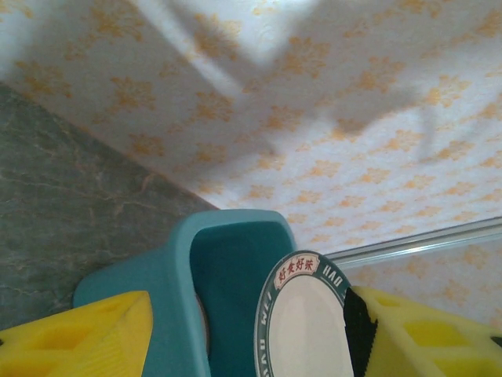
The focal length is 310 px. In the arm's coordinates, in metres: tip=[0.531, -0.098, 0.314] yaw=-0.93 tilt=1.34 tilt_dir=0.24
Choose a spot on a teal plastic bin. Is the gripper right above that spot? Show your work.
Teal plastic bin: pixel (220, 254)
Where the gripper would land: left of the image
Gap right in the image ≈ 0.239 m
Gap up in the image ≈ 0.166 m
Image right, in the arm's axes = (cos(yaw), sin(yaw)) = (cos(-0.93), sin(-0.93)) = (0.598, -0.802)
Image up, in the arm's axes = (-sin(yaw), cos(yaw)) = (0.802, 0.598)
Move = gap right · image right + gap up · image up = 0.239 · (0.598, -0.802) + 0.166 · (0.802, 0.598) = (0.276, -0.092) m
New position = tip + move = (0.531, -0.098) + (0.276, -0.092) = (0.807, -0.190) m
Distance to move = √(0.276² + (-0.092)²) = 0.291 m
Lined up (within 0.02 m)? 0.291 ≥ 0.02, so no
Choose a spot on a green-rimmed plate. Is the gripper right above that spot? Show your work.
Green-rimmed plate: pixel (300, 339)
Where the gripper would land: left of the image
Gap right in the image ≈ 0.221 m
Gap up in the image ≈ 0.039 m
Image right, in the arm's axes = (cos(yaw), sin(yaw)) = (cos(-0.93), sin(-0.93)) = (0.598, -0.802)
Image up, in the arm's axes = (-sin(yaw), cos(yaw)) = (0.802, 0.598)
Move = gap right · image right + gap up · image up = 0.221 · (0.598, -0.802) + 0.039 · (0.802, 0.598) = (0.163, -0.154) m
New position = tip + move = (0.531, -0.098) + (0.163, -0.154) = (0.694, -0.252) m
Distance to move = √(0.163² + (-0.154)²) = 0.224 m
Lined up (within 0.02 m)? 0.224 ≥ 0.02, so no
